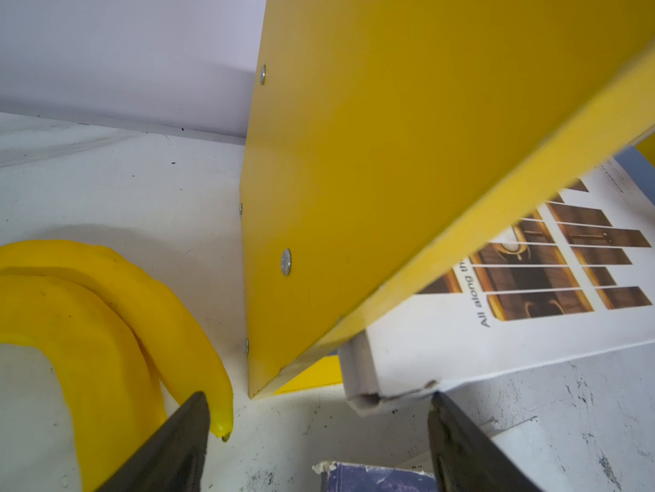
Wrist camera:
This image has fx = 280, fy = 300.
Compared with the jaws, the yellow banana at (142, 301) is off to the left.
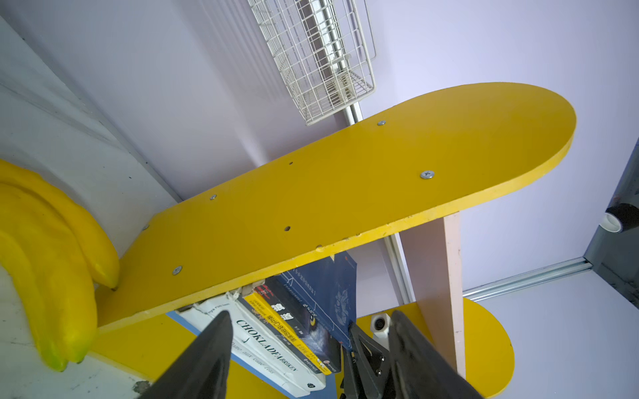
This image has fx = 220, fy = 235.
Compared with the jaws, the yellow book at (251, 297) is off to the left.
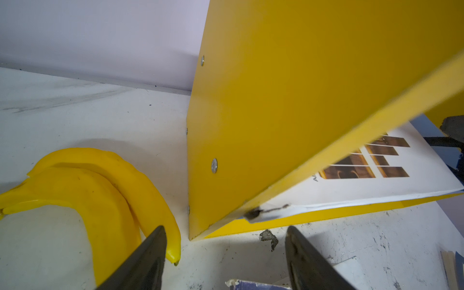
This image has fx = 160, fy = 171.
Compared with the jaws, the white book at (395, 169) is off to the right.
